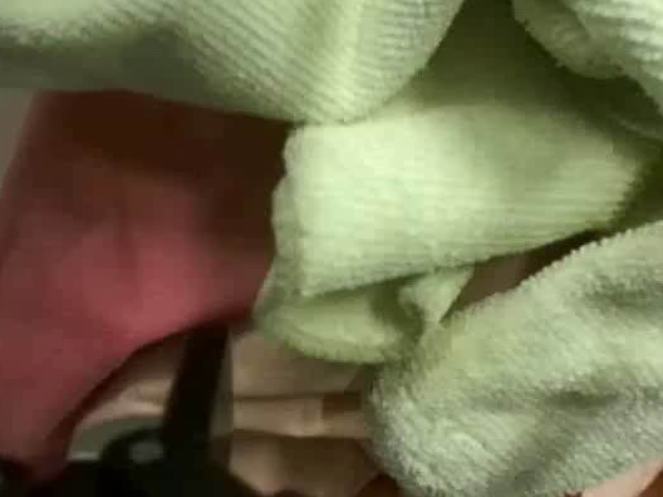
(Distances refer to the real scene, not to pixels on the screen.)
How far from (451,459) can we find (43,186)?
120 millimetres

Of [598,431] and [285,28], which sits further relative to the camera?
[598,431]

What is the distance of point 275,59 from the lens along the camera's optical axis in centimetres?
15.6

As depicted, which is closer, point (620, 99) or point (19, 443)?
point (620, 99)

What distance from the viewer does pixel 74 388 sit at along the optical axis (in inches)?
8.93

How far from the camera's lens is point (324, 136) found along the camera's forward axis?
0.163 meters

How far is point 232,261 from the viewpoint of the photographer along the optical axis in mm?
220

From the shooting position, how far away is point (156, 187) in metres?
0.222

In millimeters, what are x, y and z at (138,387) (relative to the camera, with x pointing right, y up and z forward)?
(-47, -34, 224)

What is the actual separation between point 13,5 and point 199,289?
86 millimetres

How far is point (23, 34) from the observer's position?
0.156m

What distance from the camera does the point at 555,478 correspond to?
19.2cm

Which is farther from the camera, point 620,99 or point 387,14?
point 620,99

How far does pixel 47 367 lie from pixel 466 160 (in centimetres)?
12.2

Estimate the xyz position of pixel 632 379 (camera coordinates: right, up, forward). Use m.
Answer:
(0.056, -0.024, 0.174)

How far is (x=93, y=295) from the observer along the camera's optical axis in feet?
0.736

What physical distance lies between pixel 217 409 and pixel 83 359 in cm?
10.4

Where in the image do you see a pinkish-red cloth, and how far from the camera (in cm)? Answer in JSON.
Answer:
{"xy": [114, 241], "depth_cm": 22.4}
